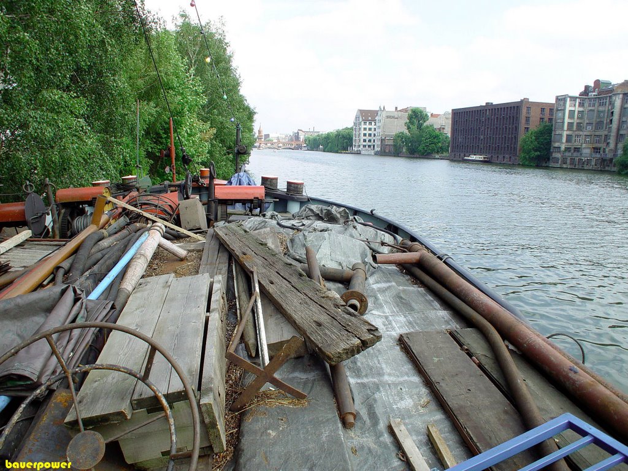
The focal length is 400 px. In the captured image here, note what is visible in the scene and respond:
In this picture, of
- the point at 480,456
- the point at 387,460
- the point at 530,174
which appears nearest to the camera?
the point at 480,456

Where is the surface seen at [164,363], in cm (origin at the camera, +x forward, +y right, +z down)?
(246, -91, 79)

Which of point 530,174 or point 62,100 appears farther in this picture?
point 530,174

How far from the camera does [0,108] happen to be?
7.71 metres

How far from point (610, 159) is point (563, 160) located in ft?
29.6

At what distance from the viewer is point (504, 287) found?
36.3 feet

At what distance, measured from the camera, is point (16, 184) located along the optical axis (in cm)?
936

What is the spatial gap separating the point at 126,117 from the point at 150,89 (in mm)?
6584

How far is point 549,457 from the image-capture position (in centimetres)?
217

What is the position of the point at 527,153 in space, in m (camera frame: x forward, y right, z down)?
(70.88, 37.63, -14.46)

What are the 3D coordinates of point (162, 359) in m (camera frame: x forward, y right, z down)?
(2.52, -0.95, 0.78)

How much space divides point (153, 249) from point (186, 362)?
308 centimetres

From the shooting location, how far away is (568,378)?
3.20 m

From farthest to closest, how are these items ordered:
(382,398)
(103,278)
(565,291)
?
(565,291), (103,278), (382,398)

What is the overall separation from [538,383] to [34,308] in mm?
4075

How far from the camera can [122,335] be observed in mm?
2781

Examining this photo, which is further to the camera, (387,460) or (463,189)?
(463,189)

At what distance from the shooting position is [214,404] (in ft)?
7.59

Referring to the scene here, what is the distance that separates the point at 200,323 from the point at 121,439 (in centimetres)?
88

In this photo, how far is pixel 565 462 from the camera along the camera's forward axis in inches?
99.3

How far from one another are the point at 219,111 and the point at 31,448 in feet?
102

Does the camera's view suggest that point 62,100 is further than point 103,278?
Yes

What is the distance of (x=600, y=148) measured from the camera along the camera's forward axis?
62.8 m
